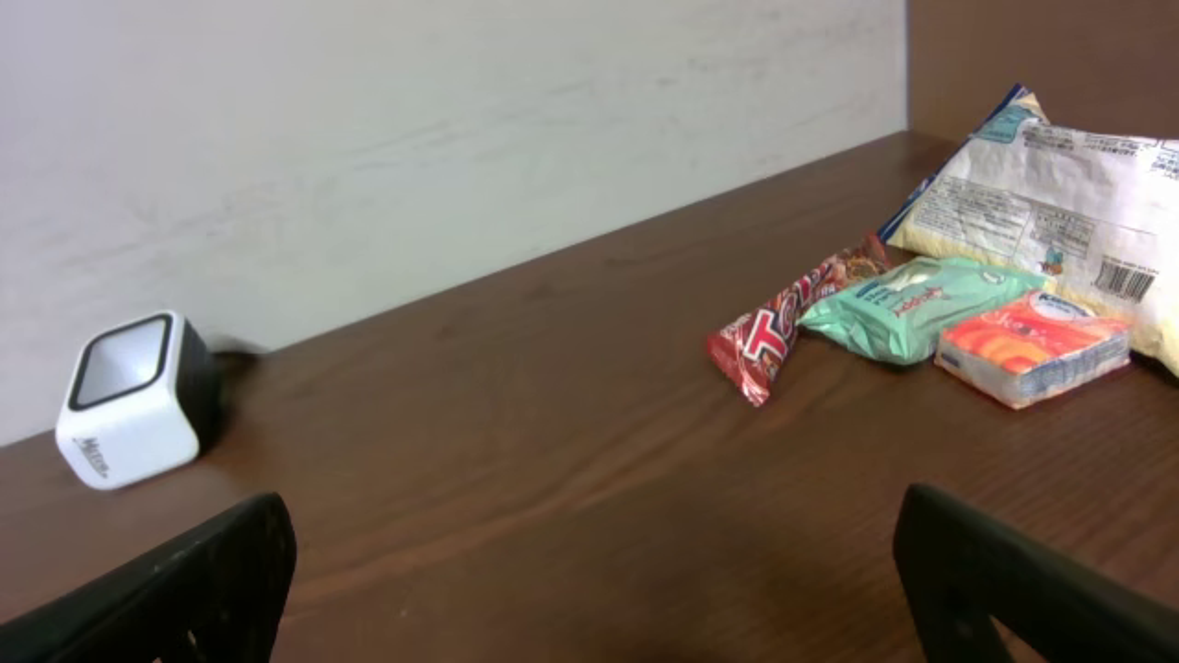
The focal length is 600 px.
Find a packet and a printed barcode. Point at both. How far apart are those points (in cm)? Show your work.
Packet: at (1028, 348), depth ≈ 29.9 cm
Printed barcode: at (1124, 282), depth ≈ 30.2 cm
Gap across the image ≈ 6.1 cm
Depth gap = 30.2 - 29.9 = 0.3 cm
Distance = √(gap across the image² + depth gap²) = √(6.1² + 0.3²) = 6.1 cm
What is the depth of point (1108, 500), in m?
0.246
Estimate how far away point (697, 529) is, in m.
0.288
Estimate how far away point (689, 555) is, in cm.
27.7
